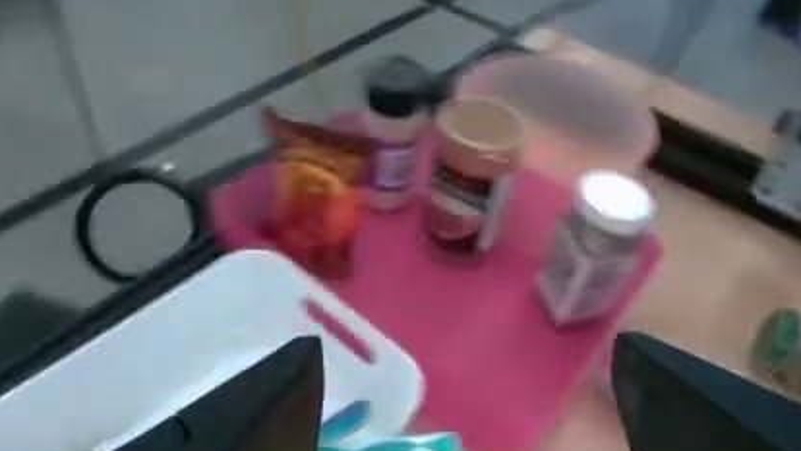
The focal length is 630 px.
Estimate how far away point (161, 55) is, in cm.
219.0
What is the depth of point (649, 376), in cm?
9.3
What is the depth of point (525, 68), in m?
0.577
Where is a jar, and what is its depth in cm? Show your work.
Location: (474, 122)
Edge pixels: (463, 253), (483, 99)
Span in the image = sqrt((483 - 463)**2 + (253 - 99)**2) = 155 px
True span ~ 10.9 cm
Distance from the camera = focal length * true span / span in the image = 630 * 10.9 / 155 = 44.3 cm
